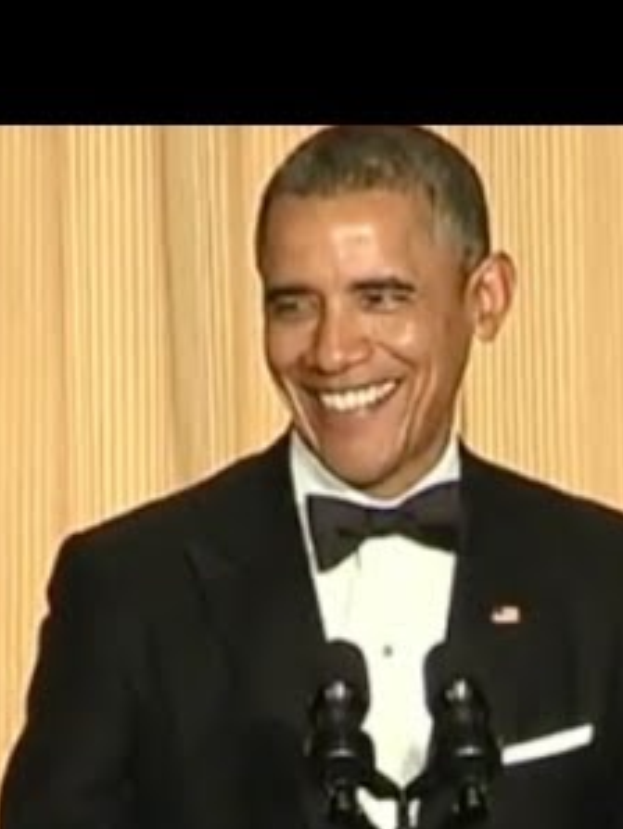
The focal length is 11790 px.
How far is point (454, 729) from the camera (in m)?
8.107
